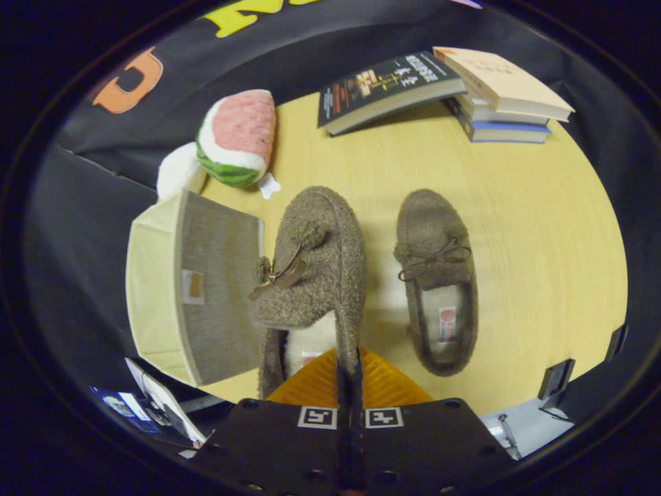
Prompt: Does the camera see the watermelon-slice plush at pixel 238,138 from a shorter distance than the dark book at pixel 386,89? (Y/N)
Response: N

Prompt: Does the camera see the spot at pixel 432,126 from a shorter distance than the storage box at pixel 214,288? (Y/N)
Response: N

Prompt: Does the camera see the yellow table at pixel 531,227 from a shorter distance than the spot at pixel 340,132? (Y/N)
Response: Y

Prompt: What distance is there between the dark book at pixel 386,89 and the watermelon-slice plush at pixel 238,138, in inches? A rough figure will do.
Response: 10 inches

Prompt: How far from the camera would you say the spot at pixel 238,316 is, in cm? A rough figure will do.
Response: 27 centimetres

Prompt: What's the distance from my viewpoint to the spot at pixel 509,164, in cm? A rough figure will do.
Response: 24 centimetres

